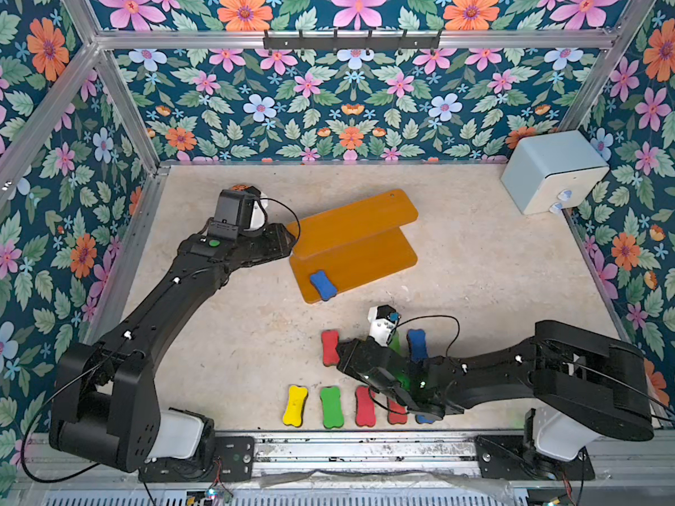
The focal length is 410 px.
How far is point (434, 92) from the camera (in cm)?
109.5
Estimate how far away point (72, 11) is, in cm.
88.8
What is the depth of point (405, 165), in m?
1.233
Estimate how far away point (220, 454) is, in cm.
75.5
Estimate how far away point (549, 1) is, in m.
0.903
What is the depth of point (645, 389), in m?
0.462
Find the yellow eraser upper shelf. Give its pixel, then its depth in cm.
(297, 396), 81.2 cm
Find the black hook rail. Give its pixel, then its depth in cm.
(301, 42), 93.6 cm
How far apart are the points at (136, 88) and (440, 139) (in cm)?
84.4
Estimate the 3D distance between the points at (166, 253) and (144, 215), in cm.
18.8
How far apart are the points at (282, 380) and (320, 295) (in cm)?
19.3
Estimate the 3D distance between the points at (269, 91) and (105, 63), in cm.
39.1
